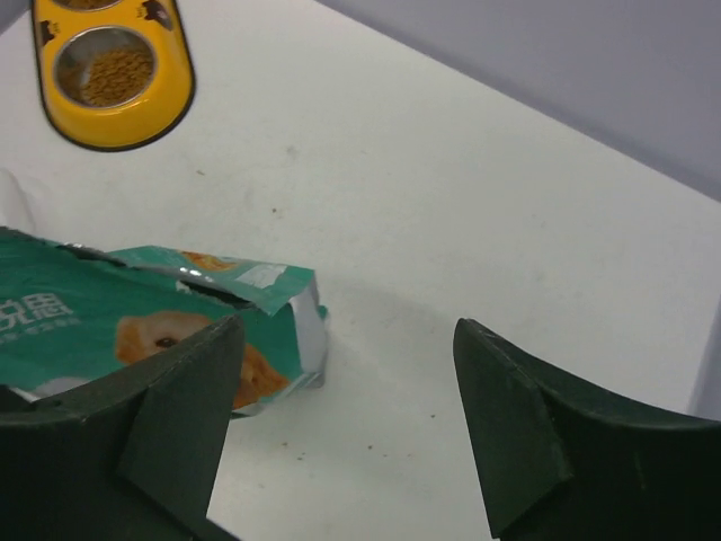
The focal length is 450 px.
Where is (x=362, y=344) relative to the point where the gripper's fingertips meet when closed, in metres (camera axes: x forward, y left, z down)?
(0.405, -0.008, 0.075)

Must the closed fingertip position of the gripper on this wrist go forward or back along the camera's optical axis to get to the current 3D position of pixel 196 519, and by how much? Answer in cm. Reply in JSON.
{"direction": "back", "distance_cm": 4.3}

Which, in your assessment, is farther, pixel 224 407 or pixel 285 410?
pixel 285 410

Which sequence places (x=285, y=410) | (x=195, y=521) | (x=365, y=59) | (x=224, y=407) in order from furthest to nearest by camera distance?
1. (x=365, y=59)
2. (x=285, y=410)
3. (x=224, y=407)
4. (x=195, y=521)

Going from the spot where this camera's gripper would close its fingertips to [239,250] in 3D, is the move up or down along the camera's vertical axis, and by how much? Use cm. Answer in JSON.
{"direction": "up", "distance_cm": 4.3}

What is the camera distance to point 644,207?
2.087 feet

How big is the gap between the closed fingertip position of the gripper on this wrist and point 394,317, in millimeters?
423

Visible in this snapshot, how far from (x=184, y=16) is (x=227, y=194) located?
12.72 inches

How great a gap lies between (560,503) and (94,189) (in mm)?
668

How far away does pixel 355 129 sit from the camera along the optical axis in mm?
647

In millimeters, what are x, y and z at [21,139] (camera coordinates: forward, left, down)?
(612, 469, -181)

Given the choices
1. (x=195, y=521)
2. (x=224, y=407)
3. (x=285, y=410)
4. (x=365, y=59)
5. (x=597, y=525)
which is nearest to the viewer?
(x=597, y=525)

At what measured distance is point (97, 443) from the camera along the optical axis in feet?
0.211

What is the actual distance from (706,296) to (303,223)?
560 millimetres

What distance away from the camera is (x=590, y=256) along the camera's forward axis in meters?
0.608

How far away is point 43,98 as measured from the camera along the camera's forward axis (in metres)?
0.632

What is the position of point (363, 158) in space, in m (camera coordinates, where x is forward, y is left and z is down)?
(0.634, -0.007, -0.158)

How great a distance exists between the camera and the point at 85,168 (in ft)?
1.983

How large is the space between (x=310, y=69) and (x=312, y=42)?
52mm

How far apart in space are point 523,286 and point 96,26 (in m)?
0.692

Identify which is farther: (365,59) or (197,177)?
(365,59)

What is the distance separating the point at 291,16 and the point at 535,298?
0.571 m

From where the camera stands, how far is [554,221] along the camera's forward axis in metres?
0.621

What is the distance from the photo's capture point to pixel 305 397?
531 mm

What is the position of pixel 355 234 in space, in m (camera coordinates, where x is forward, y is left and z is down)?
(0.598, 0.004, -0.046)

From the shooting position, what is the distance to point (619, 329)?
0.578m

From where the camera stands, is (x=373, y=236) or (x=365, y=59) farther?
(x=365, y=59)
